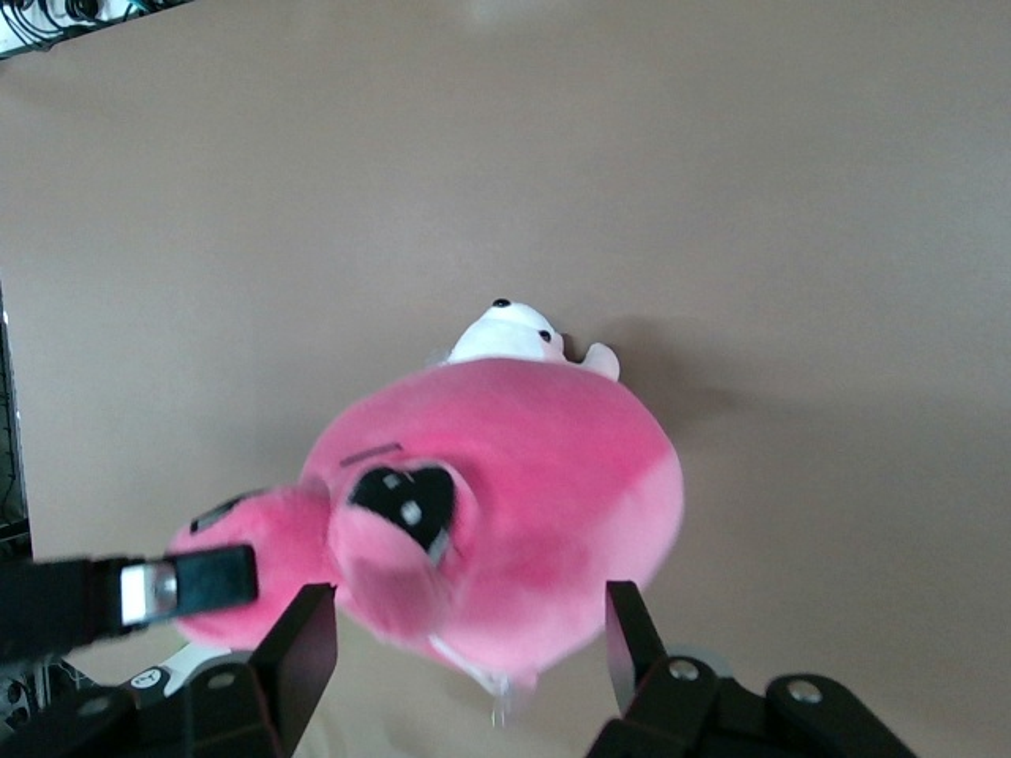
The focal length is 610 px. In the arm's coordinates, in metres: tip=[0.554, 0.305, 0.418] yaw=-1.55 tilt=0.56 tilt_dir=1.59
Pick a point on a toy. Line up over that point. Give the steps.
Toy: at (522, 504)
Where the gripper would land: (521, 566)
Error right in the image ≈ -0.003 m
Error up in the image ≈ 0.017 m
Image right, in the arm's axes = (cos(yaw), sin(yaw)) = (cos(-1.55), sin(-1.55)) = (0.021, -1.000)
Image up, in the arm's axes = (-sin(yaw), cos(yaw)) = (1.000, 0.021)
Move = error right * image right + error up * image up = -0.003 * (0.021, -1.000) + 0.017 * (1.000, 0.021) = (0.017, 0.003) m
Goal = tip + move = (0.554, 0.305) + (0.017, 0.003) = (0.571, 0.308) m
Distance to move = sqrt(0.017^2 + 0.003^2) = 0.017 m
Lined up already (within 0.02 m)? 0.017 < 0.02, so yes
